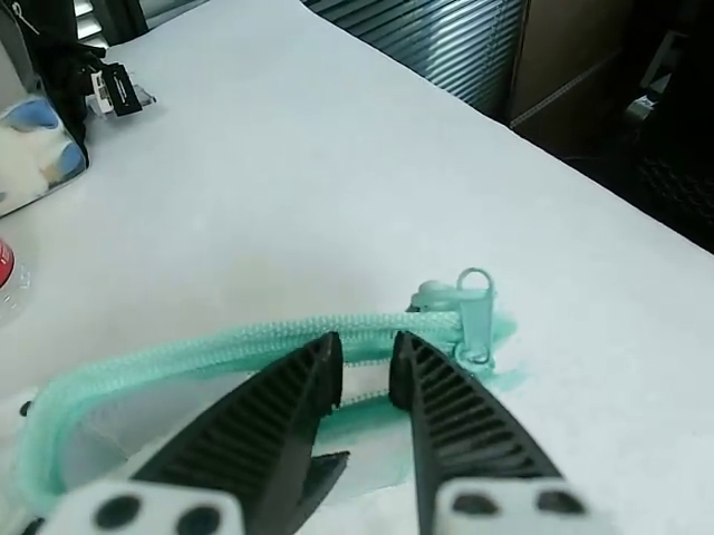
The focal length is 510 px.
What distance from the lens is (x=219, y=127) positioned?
1.494ft

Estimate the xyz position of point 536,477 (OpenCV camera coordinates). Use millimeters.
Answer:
(29, 35, 81)

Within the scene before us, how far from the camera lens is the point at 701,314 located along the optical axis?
0.378 metres

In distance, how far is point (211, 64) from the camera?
49.9cm

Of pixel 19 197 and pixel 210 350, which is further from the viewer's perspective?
pixel 19 197

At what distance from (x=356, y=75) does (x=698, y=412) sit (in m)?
0.400

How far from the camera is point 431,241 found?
405 mm

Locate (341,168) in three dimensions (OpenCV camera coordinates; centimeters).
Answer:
(-0.8, -7.9, 43.9)

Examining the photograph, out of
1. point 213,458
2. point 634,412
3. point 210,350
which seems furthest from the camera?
point 634,412

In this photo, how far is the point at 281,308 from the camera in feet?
1.204

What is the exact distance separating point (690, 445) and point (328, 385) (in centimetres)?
31.8

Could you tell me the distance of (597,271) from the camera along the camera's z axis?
0.395m

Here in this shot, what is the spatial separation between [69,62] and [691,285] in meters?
0.490

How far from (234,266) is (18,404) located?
16.1 centimetres

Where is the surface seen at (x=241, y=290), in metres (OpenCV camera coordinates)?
(-0.080, 0.023, 0.372)

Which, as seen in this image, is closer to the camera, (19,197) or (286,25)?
(19,197)

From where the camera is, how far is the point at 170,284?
36.8 centimetres

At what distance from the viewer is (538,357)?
0.354 m

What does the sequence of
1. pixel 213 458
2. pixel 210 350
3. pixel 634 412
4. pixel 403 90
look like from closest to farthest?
pixel 213 458
pixel 210 350
pixel 634 412
pixel 403 90

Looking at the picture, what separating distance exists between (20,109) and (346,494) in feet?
1.090

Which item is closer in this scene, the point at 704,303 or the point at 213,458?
the point at 213,458

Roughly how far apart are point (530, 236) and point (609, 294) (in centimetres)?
7.2

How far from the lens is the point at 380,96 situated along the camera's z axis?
19.20 inches
